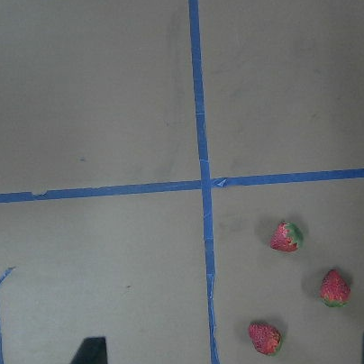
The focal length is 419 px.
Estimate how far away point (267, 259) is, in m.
0.470
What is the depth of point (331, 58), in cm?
44.8
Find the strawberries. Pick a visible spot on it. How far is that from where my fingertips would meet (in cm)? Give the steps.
Where the fingertips would meet: pixel (232, 343), depth: about 16.0 cm
Strawberries: pixel (285, 238), depth: about 43.9 cm
Ahead = object depth - fingertip depth = 43.9 - 16.0 = 27.9 cm
Right of the fingertips: about 7.8 cm
Down from the fingertips: about -1.1 cm
Distance = sqrt(ahead^2 + right^2 + down^2) = sqrt(27.9^2 + 7.8^2 + (-1.1)^2) = 29.0 cm
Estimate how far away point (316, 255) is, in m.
0.471
